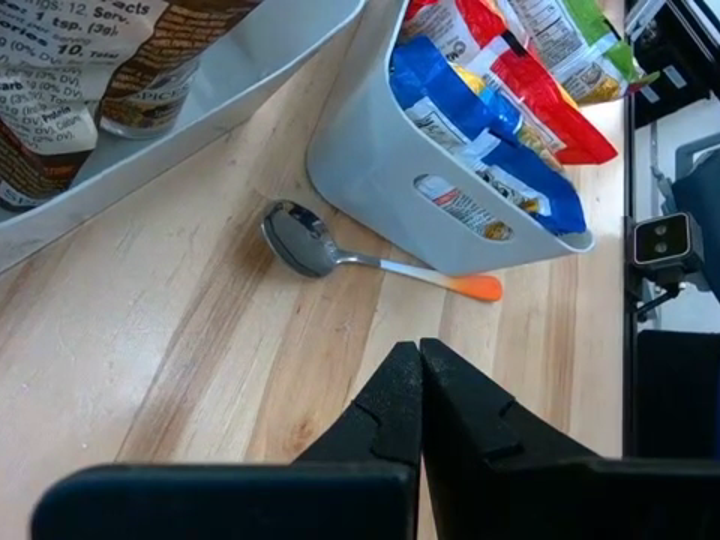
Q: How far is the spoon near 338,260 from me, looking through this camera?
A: 0.238 m
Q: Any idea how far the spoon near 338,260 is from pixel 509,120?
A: 0.100 m
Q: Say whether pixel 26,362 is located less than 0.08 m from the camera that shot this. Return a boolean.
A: False
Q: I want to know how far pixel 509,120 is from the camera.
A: 0.186 m
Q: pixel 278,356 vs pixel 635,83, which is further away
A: Pixel 635,83
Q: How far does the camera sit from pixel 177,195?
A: 0.208 m
